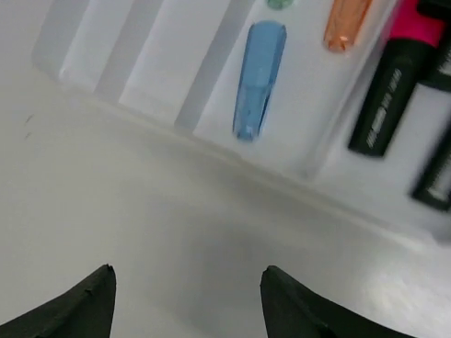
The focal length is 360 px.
required lateral move for the highlighter at x=414, y=38	Right
fingertip approach distance the highlighter at x=414, y=38	14.6 centimeters
